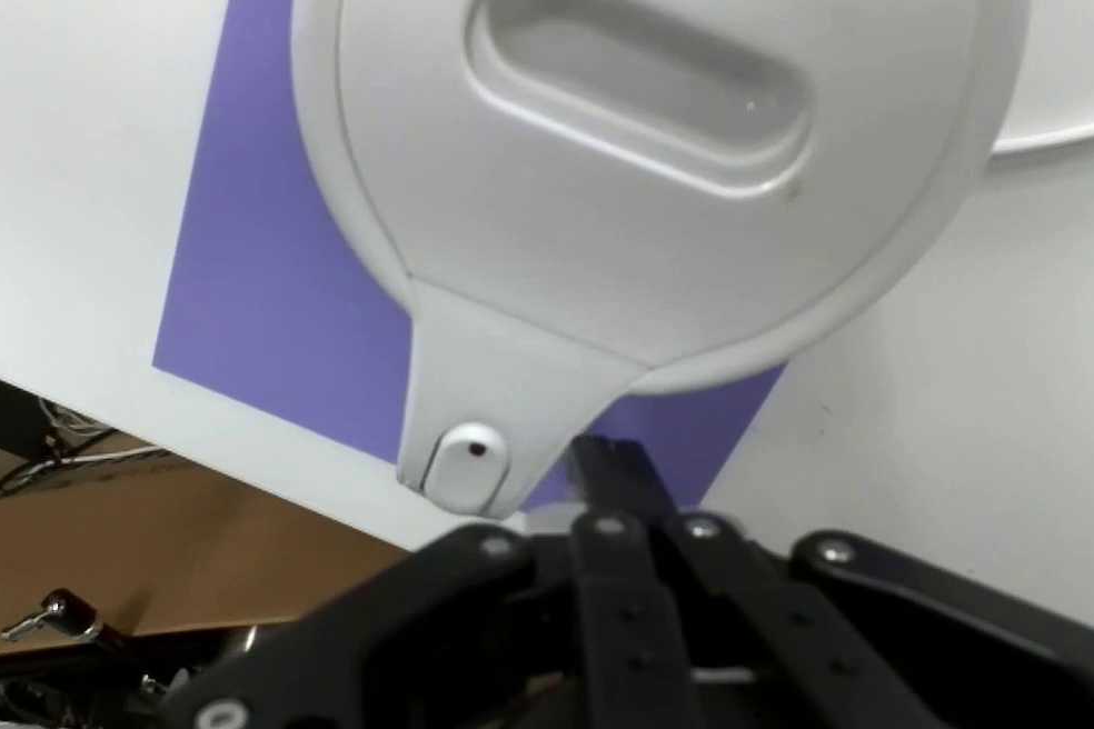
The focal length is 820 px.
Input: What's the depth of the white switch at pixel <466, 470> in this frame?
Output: approx. 7.3 in
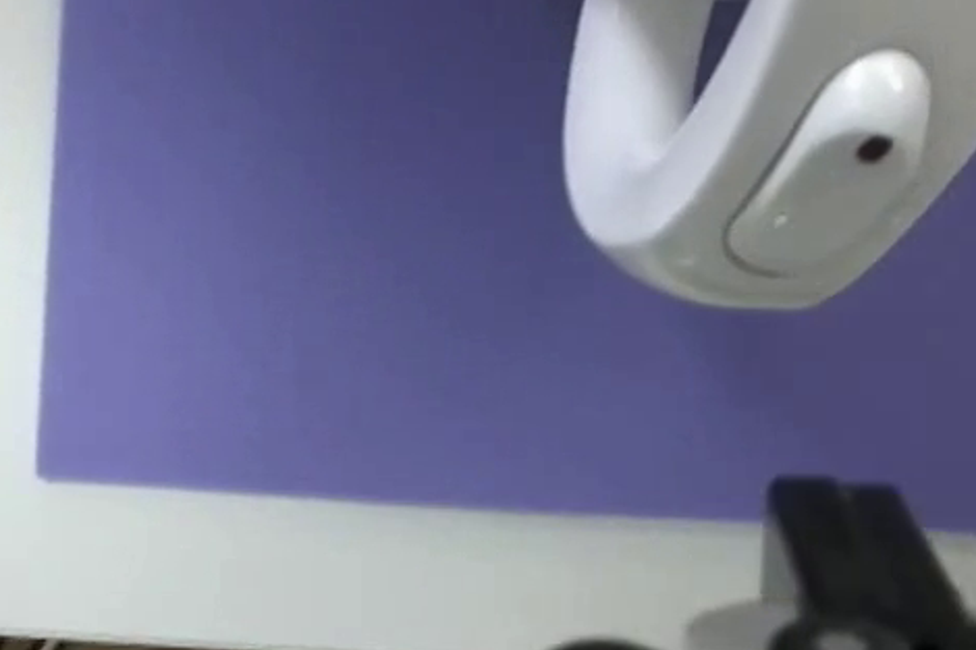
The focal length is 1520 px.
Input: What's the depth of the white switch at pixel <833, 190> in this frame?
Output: approx. 8.1 in
